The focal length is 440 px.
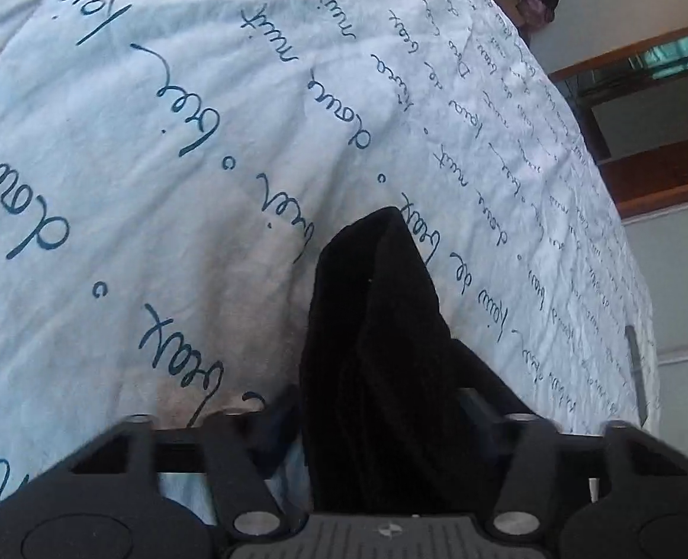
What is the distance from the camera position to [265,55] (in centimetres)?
18.0

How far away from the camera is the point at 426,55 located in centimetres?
29.4

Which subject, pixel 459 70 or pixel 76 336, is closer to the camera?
pixel 76 336

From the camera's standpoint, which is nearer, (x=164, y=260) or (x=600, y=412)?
(x=164, y=260)

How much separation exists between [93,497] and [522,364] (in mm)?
291

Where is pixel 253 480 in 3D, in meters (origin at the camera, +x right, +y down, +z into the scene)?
(-0.017, 0.036, 0.073)

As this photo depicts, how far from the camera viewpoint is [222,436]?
90mm

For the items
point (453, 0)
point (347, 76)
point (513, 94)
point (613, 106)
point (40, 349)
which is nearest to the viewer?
point (40, 349)

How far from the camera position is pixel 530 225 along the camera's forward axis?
0.355 meters

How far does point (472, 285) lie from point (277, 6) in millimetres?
195

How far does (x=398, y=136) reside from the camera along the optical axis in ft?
0.798

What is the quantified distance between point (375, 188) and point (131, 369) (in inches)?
5.71

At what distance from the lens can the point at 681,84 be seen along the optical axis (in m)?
2.798

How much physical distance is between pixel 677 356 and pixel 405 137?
1178 millimetres

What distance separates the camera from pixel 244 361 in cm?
15.0

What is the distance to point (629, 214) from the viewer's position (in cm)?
153.0

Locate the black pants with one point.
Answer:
(376, 344)

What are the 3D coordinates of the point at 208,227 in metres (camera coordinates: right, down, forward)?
(-0.048, -0.018, 0.148)
